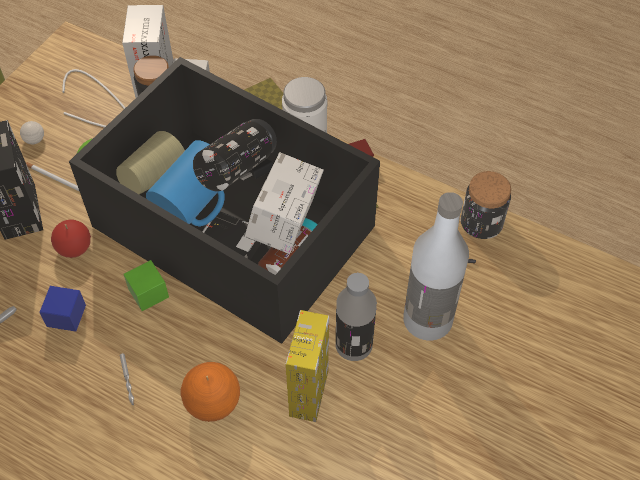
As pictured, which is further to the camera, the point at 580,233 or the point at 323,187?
the point at 580,233

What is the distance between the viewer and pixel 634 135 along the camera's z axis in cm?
248.9

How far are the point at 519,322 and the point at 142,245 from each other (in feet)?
1.94

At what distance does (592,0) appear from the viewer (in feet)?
9.13

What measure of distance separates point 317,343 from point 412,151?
1330 mm

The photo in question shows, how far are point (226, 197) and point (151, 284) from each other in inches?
8.73

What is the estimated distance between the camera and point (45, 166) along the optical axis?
1.59 metres

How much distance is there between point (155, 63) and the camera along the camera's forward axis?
1530mm

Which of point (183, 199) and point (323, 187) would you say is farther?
point (323, 187)

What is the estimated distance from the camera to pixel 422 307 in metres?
1.32

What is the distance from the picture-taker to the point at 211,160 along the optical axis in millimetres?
1328

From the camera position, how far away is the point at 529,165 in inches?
95.73

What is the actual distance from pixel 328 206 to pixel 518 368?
40.4cm

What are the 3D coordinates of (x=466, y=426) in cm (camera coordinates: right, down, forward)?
(20.9, 26.6, 132.1)

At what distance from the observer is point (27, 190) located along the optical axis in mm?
1440

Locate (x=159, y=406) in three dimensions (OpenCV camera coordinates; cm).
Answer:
(-23.2, 24.0, 133.9)

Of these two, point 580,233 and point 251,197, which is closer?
point 251,197
